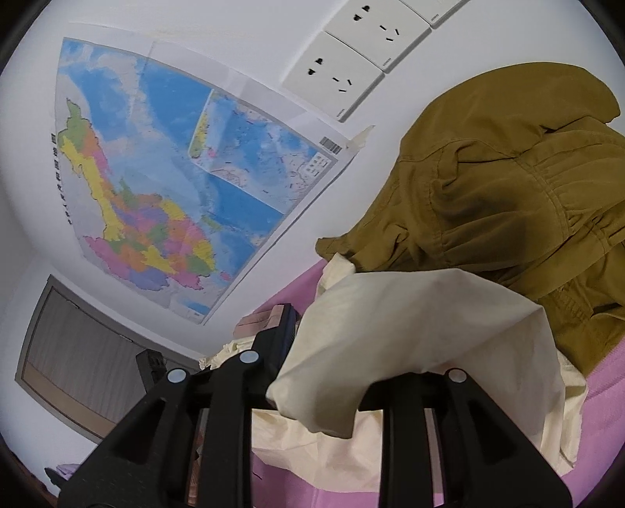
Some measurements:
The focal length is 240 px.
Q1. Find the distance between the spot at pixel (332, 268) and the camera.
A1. 32.1 centimeters

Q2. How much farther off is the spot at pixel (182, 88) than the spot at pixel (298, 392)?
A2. 16.9 centimeters

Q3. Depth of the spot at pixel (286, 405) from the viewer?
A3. 6.1 centimeters

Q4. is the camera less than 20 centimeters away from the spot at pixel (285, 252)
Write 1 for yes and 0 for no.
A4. 0

